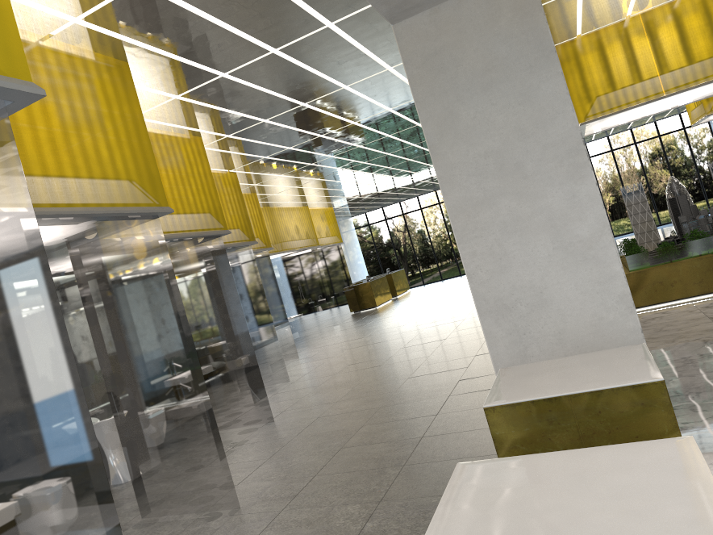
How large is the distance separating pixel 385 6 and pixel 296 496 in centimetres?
596

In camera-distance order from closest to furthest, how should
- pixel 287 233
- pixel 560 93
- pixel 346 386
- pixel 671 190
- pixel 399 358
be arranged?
pixel 560 93 → pixel 346 386 → pixel 399 358 → pixel 671 190 → pixel 287 233

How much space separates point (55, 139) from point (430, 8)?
4.94 m

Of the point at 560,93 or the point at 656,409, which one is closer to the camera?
the point at 656,409

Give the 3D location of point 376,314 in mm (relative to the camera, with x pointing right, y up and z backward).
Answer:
(855, -2272, -34665)

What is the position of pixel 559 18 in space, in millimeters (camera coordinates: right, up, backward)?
(3561, 4524, -14037)

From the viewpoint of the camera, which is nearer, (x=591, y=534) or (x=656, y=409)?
(x=591, y=534)

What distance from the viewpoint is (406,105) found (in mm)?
17322

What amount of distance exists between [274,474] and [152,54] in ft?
19.7

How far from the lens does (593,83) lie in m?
16.1

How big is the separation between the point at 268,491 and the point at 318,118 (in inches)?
357

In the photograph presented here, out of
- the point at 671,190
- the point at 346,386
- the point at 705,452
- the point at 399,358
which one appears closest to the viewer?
the point at 705,452

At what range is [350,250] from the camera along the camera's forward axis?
1877 inches

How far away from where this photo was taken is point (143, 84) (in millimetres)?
9565

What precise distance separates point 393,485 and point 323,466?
169 cm

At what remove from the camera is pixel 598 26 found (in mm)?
15731

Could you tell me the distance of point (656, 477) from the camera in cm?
389

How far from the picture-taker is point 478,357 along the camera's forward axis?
15645 mm

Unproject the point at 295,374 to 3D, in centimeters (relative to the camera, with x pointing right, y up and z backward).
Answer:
(-175, -307, -2005)

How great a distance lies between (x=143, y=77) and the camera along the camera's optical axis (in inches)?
367

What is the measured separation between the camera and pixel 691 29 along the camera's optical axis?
1564 cm

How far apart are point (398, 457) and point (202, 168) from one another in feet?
22.8

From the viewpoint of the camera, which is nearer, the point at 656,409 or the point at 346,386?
the point at 656,409
